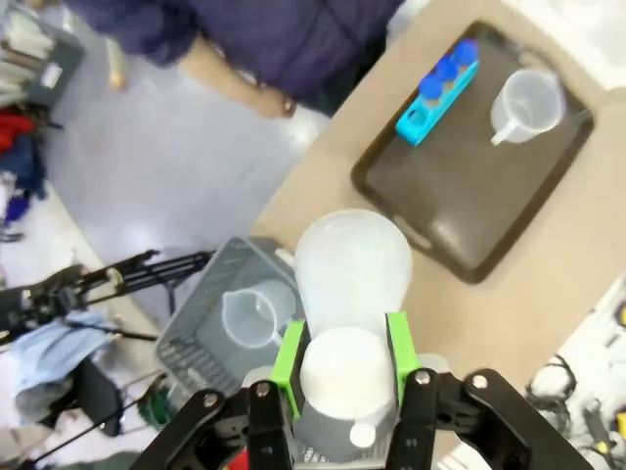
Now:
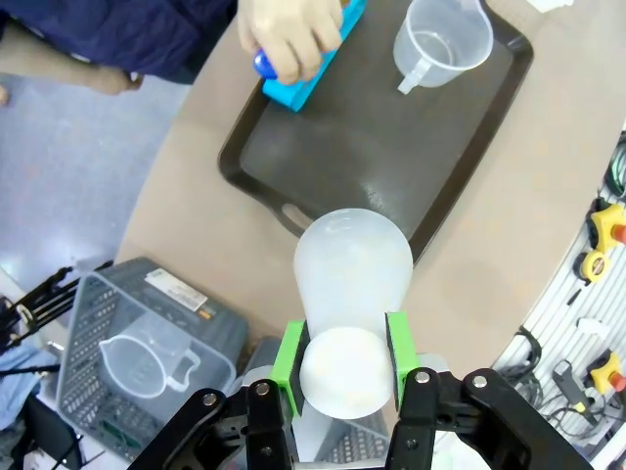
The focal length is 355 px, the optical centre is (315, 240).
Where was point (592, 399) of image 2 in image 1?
[614, 443]
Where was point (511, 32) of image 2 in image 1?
[579, 106]
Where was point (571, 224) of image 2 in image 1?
[612, 268]
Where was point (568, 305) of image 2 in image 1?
[606, 347]
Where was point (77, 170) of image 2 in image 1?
[183, 166]
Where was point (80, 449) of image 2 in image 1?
[121, 419]
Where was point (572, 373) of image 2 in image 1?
[600, 412]
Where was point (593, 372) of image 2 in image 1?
[619, 416]
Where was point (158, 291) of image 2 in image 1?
[284, 262]
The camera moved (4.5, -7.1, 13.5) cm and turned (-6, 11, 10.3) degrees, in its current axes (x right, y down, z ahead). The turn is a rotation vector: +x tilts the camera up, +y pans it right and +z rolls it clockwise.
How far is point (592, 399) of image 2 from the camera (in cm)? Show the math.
Same point in image 1: (614, 443)
Lens distortion: too large to triangulate
Estimated depth ≈ 61.7 cm
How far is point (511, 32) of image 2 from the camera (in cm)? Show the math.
Same point in image 1: (579, 106)
Lens distortion: too large to triangulate
Estimated depth ≈ 37.8 cm
